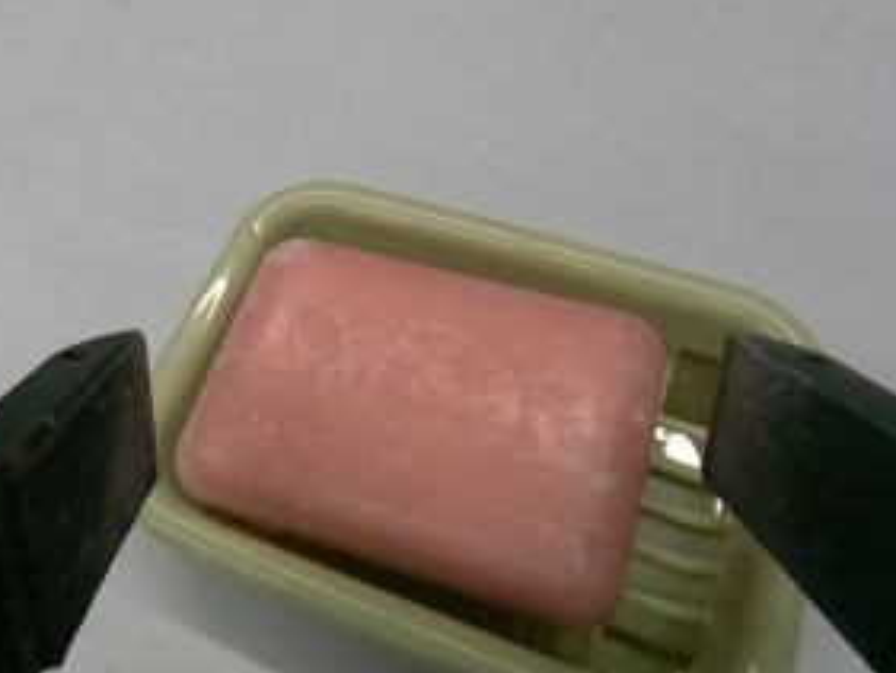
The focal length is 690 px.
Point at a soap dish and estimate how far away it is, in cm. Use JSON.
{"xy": [690, 655], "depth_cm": 11.4}
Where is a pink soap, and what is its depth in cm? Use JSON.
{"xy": [422, 422], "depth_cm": 11.4}
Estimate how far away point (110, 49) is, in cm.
23.5
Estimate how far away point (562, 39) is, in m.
0.213
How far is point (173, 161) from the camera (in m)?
0.209
